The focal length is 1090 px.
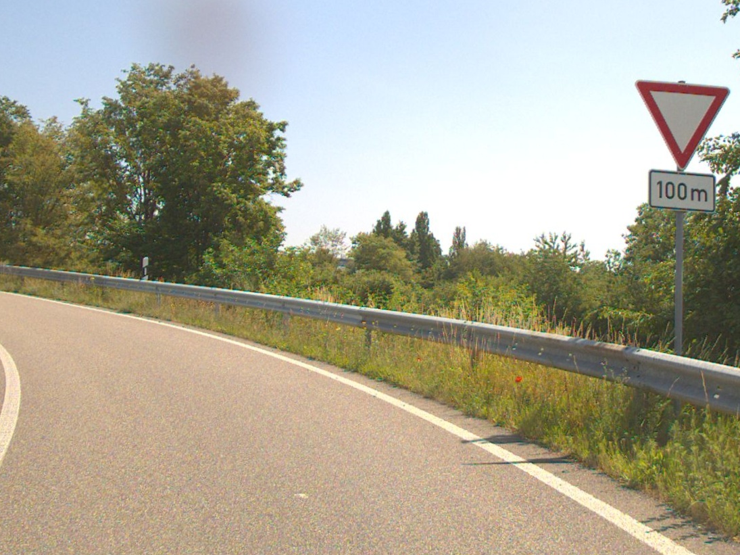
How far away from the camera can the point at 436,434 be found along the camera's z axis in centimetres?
943

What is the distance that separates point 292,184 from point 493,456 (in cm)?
3200

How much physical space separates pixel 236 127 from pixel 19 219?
1915 cm

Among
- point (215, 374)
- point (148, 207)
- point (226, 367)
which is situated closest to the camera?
point (215, 374)

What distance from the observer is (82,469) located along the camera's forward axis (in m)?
7.92

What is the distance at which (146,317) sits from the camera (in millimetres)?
24908

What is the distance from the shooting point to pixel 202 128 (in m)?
35.1

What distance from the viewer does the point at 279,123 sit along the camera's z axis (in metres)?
38.0

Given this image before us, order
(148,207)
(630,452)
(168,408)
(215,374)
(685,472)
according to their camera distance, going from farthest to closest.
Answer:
(148,207), (215,374), (168,408), (630,452), (685,472)

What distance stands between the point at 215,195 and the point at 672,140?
88.1 feet

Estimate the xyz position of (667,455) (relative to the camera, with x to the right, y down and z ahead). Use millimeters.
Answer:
(2002, 1142, 7316)

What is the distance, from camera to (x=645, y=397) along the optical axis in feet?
28.4

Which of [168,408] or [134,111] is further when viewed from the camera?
[134,111]

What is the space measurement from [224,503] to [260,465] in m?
1.31

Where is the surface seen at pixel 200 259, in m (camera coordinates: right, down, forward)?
(-5.93, -0.59, 38.46)

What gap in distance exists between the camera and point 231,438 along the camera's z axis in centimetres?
928

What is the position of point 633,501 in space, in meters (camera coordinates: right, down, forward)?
(1.65, 1.34, 6.82)

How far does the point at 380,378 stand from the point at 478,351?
59.9 inches

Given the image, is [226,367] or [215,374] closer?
[215,374]

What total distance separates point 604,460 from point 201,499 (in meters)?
3.04

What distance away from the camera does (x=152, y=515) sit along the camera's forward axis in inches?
250

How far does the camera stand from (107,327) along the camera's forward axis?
22116 mm

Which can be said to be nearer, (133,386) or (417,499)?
(417,499)
